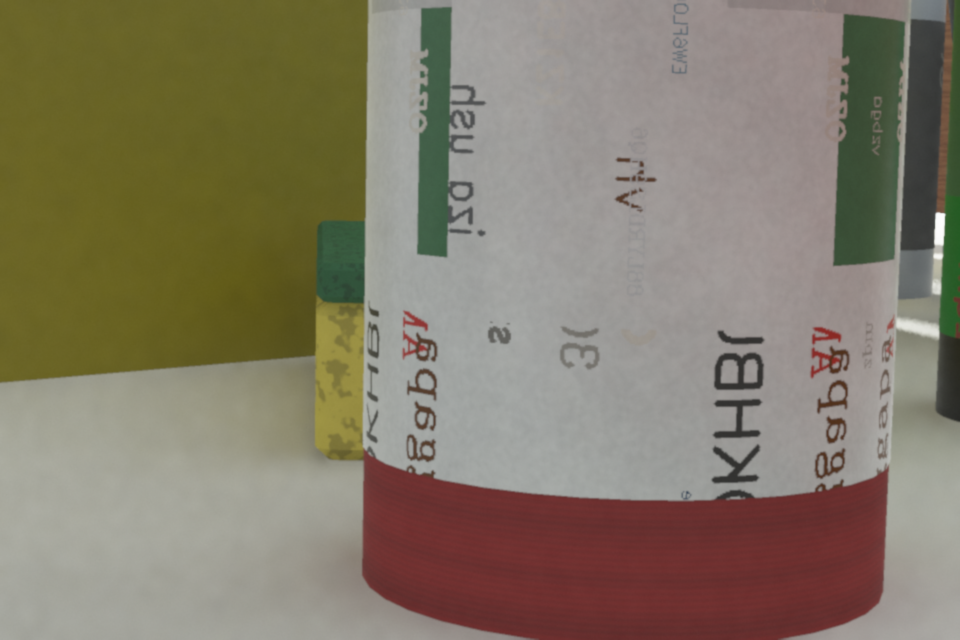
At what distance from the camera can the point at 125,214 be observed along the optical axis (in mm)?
359

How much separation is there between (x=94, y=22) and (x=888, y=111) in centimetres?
20.5

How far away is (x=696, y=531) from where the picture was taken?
0.179 m

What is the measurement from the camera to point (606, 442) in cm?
17.7

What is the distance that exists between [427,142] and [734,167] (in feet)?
0.104

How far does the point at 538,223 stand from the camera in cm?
17.7

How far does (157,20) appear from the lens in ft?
1.181

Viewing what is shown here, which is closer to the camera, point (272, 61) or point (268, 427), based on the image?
point (268, 427)

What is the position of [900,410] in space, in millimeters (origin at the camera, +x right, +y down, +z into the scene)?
(78, 17, 334)

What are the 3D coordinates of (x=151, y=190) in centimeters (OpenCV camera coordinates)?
(-6.6, -2.6, 36.3)

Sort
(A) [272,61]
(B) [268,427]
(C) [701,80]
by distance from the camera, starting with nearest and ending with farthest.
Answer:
1. (C) [701,80]
2. (B) [268,427]
3. (A) [272,61]

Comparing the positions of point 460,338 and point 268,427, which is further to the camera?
point 268,427

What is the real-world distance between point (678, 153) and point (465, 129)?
2.2 cm

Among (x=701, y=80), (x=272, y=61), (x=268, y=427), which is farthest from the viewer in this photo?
(x=272, y=61)

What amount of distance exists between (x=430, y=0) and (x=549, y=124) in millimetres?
19

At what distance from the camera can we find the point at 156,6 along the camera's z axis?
1.179 feet

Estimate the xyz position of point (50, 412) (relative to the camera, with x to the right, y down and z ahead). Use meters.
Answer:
(-0.075, 0.016, 0.313)

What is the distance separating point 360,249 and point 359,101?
10.2 cm

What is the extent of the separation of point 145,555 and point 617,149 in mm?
79

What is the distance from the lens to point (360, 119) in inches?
15.55

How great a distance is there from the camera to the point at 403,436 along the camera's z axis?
0.190 m

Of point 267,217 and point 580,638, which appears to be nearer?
point 580,638

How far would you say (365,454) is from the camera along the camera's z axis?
20.2 centimetres
